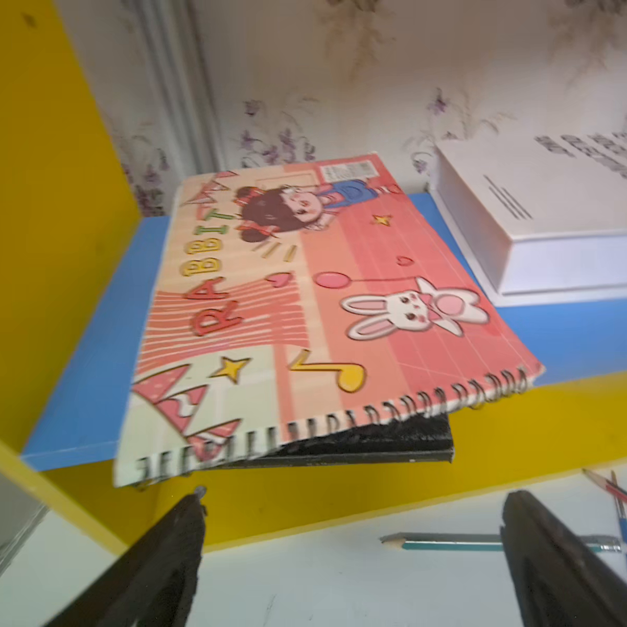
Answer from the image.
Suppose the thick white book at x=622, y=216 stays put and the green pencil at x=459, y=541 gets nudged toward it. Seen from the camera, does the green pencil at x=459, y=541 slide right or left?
Right.

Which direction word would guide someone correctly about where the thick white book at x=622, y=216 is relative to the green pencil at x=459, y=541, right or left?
Right.

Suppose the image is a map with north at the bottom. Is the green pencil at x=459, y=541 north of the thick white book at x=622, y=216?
Yes.

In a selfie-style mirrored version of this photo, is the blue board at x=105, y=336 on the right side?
Yes.

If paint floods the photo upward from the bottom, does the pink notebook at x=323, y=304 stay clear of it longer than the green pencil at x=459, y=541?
Yes.

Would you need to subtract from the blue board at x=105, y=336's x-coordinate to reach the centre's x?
No.

